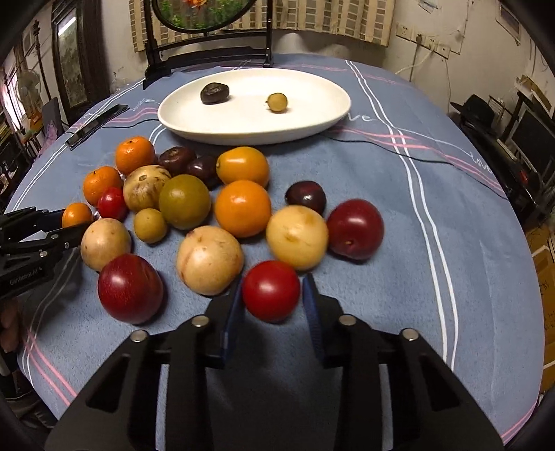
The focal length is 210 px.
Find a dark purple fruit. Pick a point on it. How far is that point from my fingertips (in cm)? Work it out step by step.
Where the fingertips would meet: pixel (276, 285), depth: about 12.9 cm
Dark purple fruit: pixel (305, 193), depth: about 14.1 cm
Ahead = object depth - fingertip depth = 14.1 - 12.9 = 1.2 cm
Right of the fingertips: about 1.9 cm
Down from the fingertips: about -5.9 cm
Total distance = sqrt(ahead^2 + right^2 + down^2) = sqrt(1.2^2 + 1.9^2 + (-5.9)^2) = 6.3 cm
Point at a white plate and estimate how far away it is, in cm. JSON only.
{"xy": [241, 121], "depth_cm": 23.7}
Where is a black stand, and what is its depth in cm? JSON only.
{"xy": [159, 68], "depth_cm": 42.3}
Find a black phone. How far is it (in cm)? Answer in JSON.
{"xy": [116, 110], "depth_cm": 31.1}
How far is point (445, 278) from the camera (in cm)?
12.1
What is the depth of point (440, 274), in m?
0.124
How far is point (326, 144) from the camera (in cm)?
20.3
